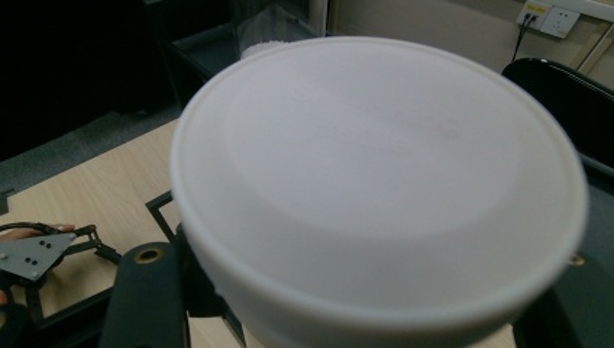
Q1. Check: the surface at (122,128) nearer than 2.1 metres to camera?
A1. Yes

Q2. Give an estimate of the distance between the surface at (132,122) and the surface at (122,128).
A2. The distance of the surface at (132,122) from the surface at (122,128) is about 0.05 metres.

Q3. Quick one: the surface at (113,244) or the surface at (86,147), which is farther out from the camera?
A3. From the camera's viewpoint, the farther of the surface at (86,147) and the surface at (113,244) is the surface at (86,147).

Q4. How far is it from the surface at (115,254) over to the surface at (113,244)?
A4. The distance separating the surface at (115,254) and the surface at (113,244) is roughly 0.05 metres.

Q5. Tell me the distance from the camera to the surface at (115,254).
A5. The image puts the surface at (115,254) at a depth of 0.44 metres.

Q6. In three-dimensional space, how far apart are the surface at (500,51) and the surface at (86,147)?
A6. The 3D distance between the surface at (500,51) and the surface at (86,147) comes to 1.83 metres.

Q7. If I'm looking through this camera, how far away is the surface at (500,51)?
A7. The image puts the surface at (500,51) at a depth of 1.36 metres.

